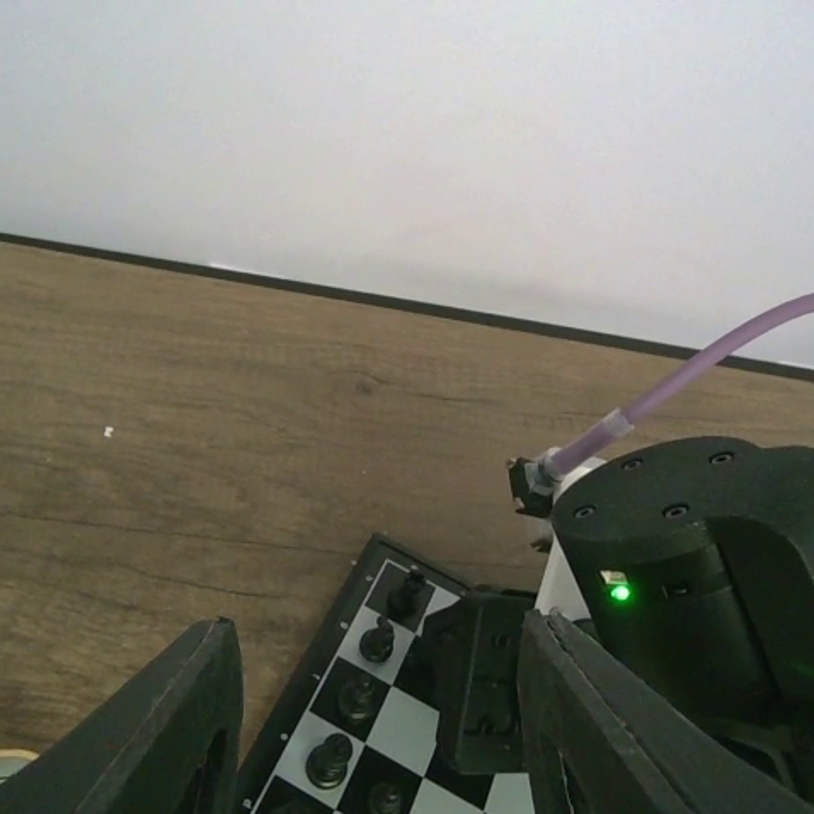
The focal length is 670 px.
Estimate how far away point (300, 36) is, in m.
0.429
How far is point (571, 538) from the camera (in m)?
0.172
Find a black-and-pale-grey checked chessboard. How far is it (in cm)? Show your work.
Pixel: (392, 741)
Edge pixels: (385, 538), (385, 780)
Span in the image = 780 - 538 = 242 px
Physical span ≈ 12.8 cm
Distance = focal length × physical span / span in the image = 670 × 12.8 / 242 = 35.4 cm
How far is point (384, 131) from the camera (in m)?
0.477
